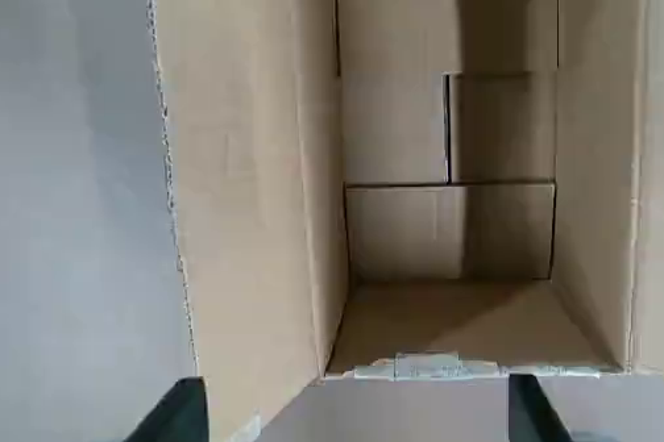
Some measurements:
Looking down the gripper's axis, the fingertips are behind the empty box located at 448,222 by 0.400 m.
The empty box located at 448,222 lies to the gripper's right.
